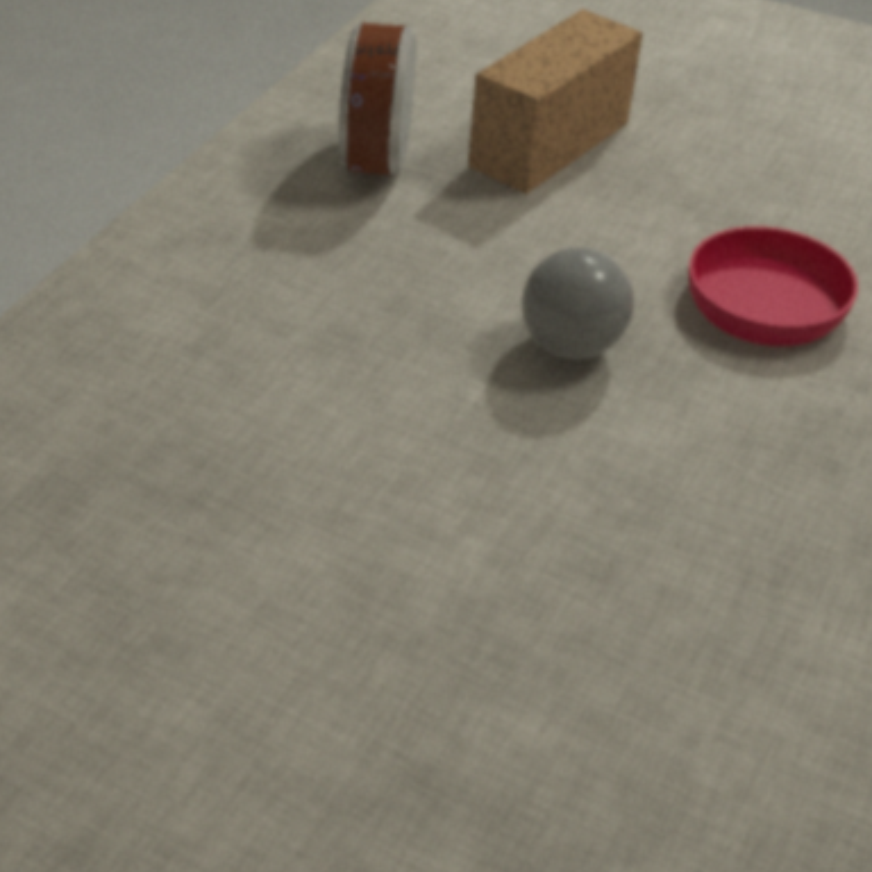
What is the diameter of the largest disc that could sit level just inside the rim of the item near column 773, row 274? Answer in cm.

8.4

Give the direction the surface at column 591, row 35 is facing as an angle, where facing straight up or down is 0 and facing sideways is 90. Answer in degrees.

0

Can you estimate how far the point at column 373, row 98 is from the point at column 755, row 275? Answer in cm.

23.1

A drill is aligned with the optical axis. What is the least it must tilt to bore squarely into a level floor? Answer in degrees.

47

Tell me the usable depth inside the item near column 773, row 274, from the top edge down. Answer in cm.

1.7

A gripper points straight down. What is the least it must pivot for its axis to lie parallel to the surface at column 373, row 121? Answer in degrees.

14

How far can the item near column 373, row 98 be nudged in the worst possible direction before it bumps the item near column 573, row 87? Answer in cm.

3.7

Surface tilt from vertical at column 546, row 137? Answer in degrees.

0

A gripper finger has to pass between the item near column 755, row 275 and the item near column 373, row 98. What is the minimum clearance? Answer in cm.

17.4

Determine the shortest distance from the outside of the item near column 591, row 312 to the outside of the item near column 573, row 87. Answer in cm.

11.1

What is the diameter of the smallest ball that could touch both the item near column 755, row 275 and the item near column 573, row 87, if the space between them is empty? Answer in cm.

11.2

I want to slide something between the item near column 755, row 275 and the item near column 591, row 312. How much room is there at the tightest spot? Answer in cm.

4.4

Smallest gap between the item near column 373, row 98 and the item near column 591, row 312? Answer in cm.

13.0

